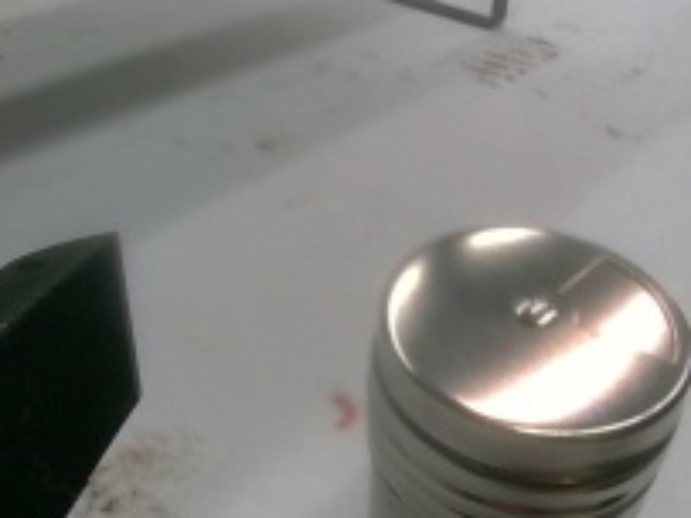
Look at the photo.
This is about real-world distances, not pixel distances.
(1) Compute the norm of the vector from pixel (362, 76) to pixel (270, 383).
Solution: 0.191m
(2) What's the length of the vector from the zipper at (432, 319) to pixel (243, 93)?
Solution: I don't see the zipper anywhere in the frame.
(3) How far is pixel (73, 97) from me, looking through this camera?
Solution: 0.316m
